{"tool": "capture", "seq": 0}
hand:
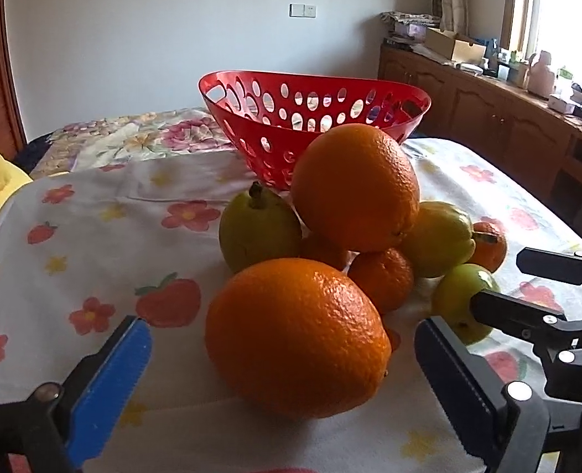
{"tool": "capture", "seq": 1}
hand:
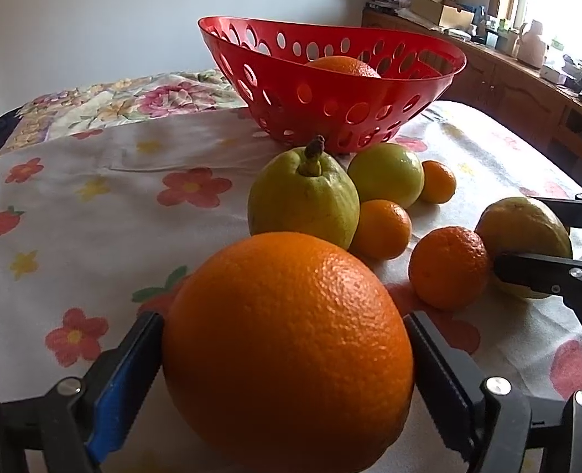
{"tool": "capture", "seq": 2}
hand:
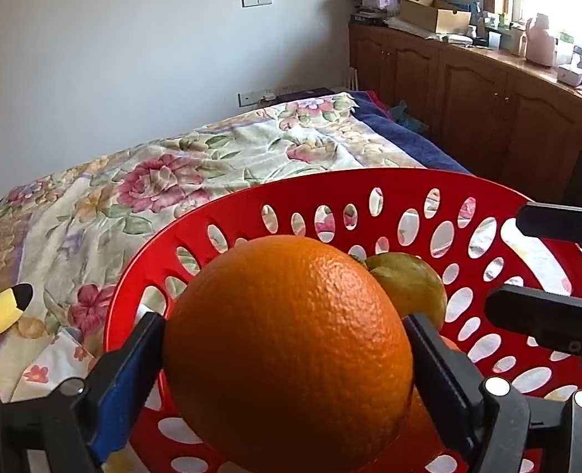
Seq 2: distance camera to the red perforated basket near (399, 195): 235 millimetres
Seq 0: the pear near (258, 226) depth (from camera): 209 millimetres
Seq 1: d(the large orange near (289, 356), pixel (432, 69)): 330 millimetres
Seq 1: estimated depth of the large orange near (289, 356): 74 millimetres
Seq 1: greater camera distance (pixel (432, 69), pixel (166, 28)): pixel (166, 28)
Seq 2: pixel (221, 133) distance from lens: 1094 millimetres
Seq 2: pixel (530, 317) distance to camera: 94 millimetres
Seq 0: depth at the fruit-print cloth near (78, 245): 263 millimetres
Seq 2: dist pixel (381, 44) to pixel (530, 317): 1908 millimetres
